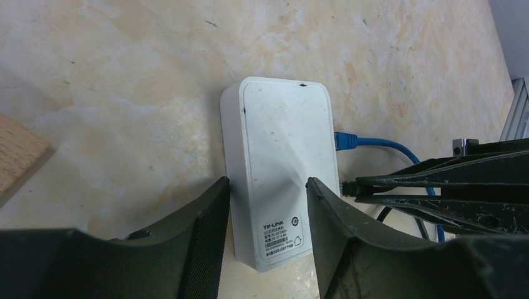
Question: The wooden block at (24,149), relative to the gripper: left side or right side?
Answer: left

